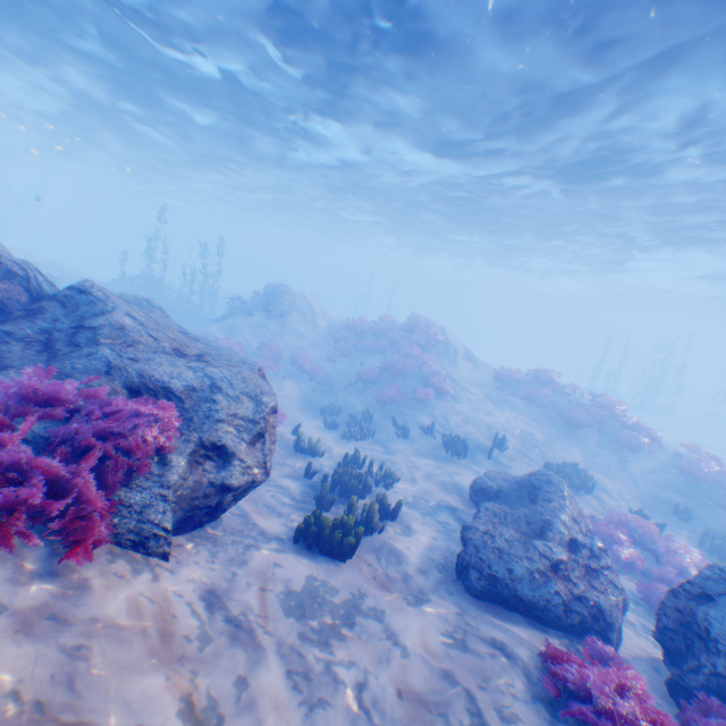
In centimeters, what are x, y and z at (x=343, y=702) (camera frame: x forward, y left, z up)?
(365, 20, -341)

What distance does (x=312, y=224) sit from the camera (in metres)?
46.2

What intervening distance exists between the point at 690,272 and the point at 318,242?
163 ft

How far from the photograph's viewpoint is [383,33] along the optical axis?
1095cm

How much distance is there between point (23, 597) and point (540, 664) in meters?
5.67

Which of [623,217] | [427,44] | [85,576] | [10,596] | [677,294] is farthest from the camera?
[677,294]

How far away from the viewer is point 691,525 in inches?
520

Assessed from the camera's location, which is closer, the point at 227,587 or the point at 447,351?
the point at 227,587

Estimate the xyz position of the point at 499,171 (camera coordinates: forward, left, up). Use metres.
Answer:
(18.78, -7.07, 9.89)

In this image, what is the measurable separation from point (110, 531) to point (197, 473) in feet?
4.77

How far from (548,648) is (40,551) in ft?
19.5

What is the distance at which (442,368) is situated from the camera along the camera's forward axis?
68.5 ft

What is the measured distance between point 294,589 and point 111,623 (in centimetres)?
247

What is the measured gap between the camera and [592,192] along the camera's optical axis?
18.8 metres

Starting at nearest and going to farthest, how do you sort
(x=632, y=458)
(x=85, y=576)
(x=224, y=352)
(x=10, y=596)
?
(x=10, y=596) < (x=85, y=576) < (x=224, y=352) < (x=632, y=458)

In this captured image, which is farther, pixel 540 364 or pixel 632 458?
pixel 540 364

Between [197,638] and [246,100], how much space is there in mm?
20601

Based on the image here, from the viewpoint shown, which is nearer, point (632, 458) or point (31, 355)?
point (31, 355)

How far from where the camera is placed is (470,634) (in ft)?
16.4

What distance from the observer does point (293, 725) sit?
10.6 feet

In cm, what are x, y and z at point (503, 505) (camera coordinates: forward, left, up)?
(874, -337, -343)

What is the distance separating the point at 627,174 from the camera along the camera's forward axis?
16109 millimetres

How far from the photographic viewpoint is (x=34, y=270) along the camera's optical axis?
24.0 ft
